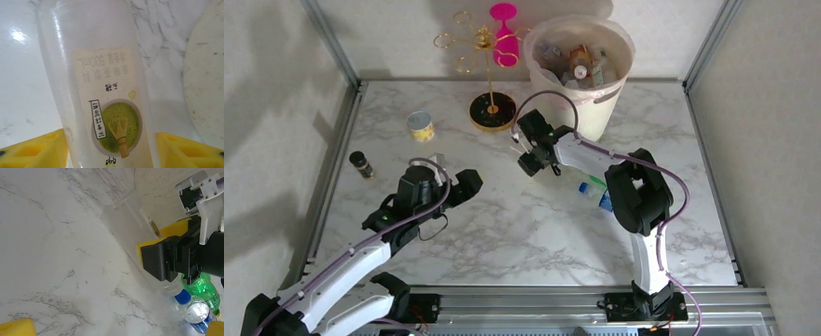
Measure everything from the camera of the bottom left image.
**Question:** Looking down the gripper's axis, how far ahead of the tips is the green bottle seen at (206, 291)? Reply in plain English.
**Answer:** The green bottle seen at (206, 291) lies ahead of the gripper tips, along the gripper axis, by 0.28 m.

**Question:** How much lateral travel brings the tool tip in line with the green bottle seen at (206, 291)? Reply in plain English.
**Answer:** Compared with the fingertips, the green bottle seen at (206, 291) sits off to the side by 0.20 m right.

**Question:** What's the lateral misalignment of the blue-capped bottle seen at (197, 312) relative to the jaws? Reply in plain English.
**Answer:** I need to move sideways to line up with the blue-capped bottle seen at (197, 312), and the move is 0.17 m right.

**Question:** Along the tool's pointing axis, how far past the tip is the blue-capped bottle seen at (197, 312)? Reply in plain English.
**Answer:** Counting only the direction the gripper points, the blue-capped bottle seen at (197, 312) is ahead of the jaw tips by 0.25 m.

